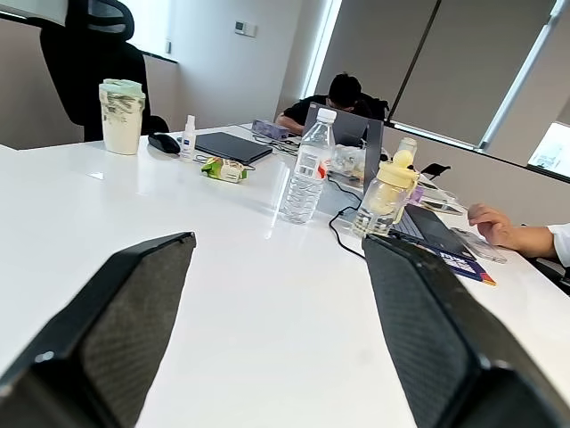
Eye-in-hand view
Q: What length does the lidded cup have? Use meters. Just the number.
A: 0.174
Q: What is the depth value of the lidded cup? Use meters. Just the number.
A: 0.660
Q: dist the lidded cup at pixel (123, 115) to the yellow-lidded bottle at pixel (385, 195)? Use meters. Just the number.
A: 0.657
